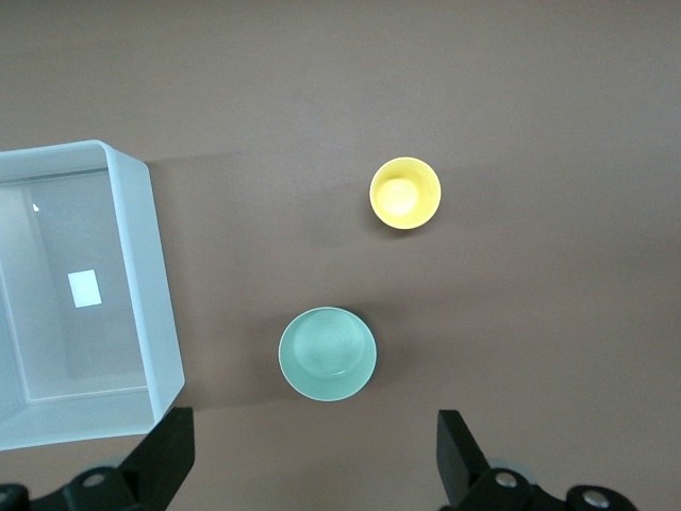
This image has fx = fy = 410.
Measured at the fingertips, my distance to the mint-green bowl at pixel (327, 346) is 392 millimetres.
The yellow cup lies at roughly 522 millimetres from the camera.
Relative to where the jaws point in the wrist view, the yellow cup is 118 millimetres up.
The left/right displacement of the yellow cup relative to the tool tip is 88 millimetres to the right.
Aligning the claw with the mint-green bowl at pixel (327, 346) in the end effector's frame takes 13 millimetres to the left and 87 millimetres down.
